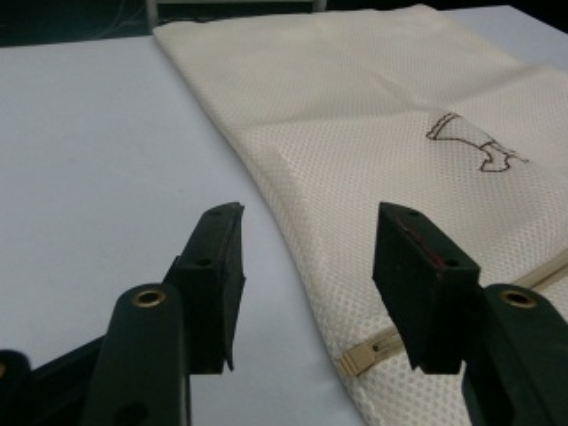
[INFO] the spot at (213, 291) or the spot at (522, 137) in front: the spot at (213, 291)
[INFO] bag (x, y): (446, 178)
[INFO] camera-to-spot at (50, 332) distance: 18.2 centimetres
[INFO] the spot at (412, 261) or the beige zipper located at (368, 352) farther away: the beige zipper located at (368, 352)
